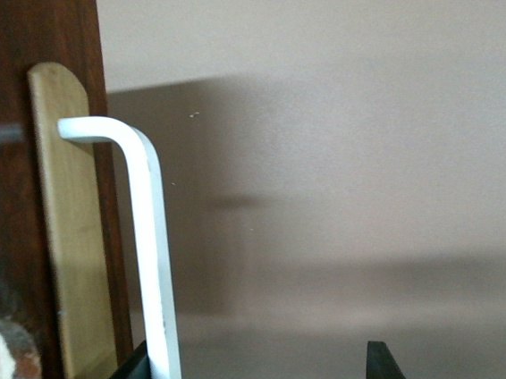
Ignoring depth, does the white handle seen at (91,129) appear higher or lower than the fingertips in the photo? Higher
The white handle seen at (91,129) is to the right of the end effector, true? Nope
